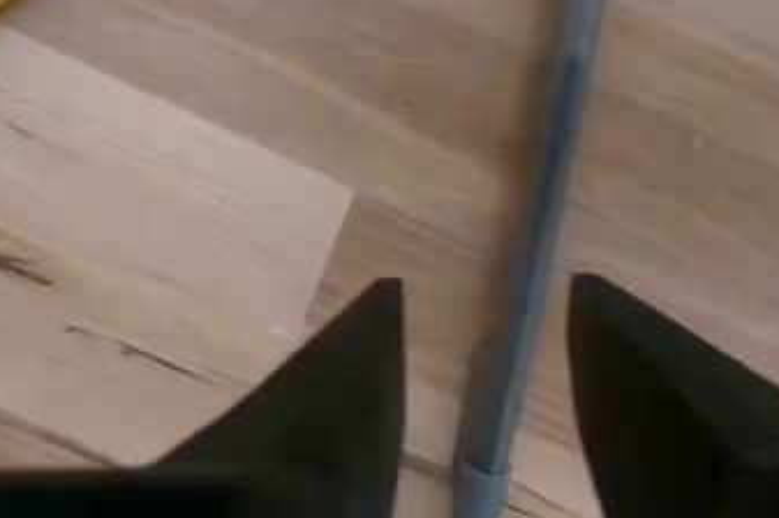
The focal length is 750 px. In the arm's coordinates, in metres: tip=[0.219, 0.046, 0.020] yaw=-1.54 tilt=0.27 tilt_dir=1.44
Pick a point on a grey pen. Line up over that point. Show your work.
Grey pen: at (539, 165)
Spot straight below the gripper: (515, 230)
Offset right in the picture: about 0.004 m
Offset up in the picture: about 0.012 m
Picture right, in the arm's axes = (cos(yaw), sin(yaw)) = (cos(-1.54), sin(-1.54)) = (0.031, -1.000)
Picture up, in the arm's axes = (-sin(yaw), cos(yaw)) = (1.000, 0.031)
Move = offset right * picture right + offset up * picture up = 0.004 * (0.031, -1.000) + 0.012 * (1.000, 0.031) = (0.012, -0.004) m
Goal = tip + move = (0.219, 0.046) + (0.012, -0.004) = (0.231, 0.042) m
Length of the move = sqrt(0.012^2 + (-0.004)^2) = 0.013 m
Lined up before moving (within 0.02 m)? 0.013 < 0.02, so yes
